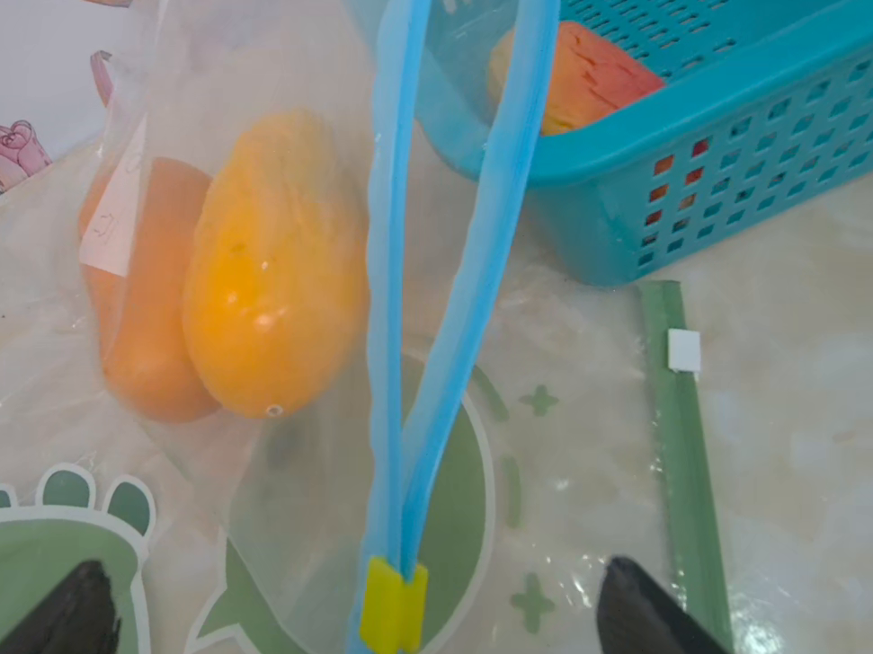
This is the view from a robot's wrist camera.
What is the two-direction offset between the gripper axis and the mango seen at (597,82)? right 8.3 centimeters and up 4.3 centimeters
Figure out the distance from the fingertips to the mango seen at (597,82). 17.6 centimeters
